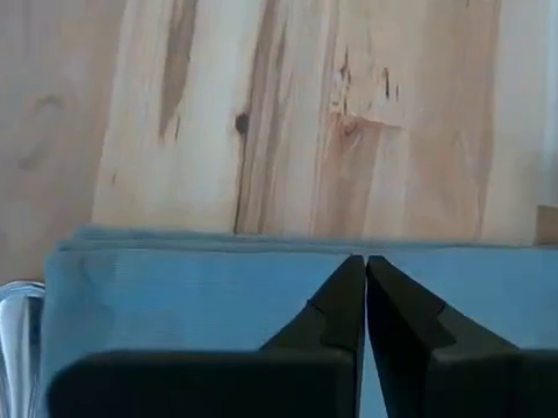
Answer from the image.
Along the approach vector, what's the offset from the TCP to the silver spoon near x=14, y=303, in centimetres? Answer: 1.0 centimetres
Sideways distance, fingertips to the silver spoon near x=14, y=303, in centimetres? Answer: left: 11.7 centimetres
